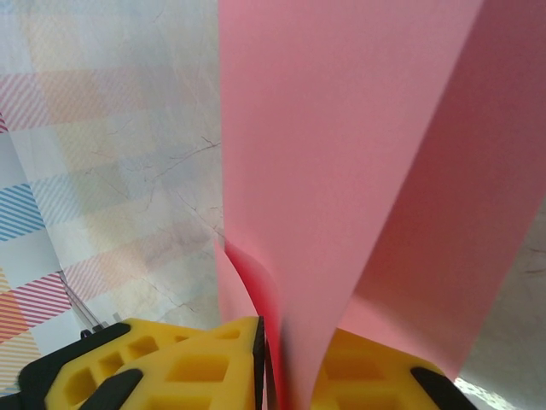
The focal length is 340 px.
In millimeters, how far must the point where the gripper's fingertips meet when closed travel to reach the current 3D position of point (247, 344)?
22

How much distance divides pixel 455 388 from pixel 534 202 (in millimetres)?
36

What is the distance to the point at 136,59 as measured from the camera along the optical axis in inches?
5.96

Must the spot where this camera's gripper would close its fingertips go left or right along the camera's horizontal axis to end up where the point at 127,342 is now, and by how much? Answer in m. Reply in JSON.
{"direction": "left", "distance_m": 0.059}

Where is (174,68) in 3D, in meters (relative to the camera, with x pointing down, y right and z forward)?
(-0.054, -0.037, 0.132)

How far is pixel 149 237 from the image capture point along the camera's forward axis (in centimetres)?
21.3

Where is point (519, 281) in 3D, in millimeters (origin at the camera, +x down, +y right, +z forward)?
(15, 51, 68)

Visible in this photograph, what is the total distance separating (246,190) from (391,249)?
0.168 feet

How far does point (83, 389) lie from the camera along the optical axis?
0.125 meters

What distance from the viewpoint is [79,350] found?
0.423 ft

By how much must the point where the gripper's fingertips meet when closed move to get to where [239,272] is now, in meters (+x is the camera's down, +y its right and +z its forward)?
(-0.009, -0.013, 0.040)

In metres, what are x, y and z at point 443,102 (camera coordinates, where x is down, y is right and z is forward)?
(-0.019, 0.032, 0.061)

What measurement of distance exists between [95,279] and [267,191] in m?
0.368

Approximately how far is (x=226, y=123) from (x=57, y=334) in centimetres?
70.2

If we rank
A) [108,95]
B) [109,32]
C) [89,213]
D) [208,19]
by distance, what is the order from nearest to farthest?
[208,19] → [109,32] → [108,95] → [89,213]

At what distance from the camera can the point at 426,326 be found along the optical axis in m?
0.087

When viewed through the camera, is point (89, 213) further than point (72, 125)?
Yes

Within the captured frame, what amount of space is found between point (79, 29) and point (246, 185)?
0.153 m

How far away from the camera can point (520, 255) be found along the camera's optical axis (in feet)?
0.218

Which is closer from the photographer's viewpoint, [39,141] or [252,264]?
[252,264]

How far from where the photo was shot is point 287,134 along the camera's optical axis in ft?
0.287

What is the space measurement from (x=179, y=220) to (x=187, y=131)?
0.172 feet

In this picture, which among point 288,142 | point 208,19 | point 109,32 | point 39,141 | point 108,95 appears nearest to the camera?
point 288,142

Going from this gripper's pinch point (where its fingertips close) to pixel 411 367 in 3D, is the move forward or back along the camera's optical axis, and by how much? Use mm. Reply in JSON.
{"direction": "back", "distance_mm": 31}

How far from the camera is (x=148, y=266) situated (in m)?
0.236

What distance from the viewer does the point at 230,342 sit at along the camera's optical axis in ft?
0.239

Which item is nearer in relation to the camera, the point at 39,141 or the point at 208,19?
the point at 208,19
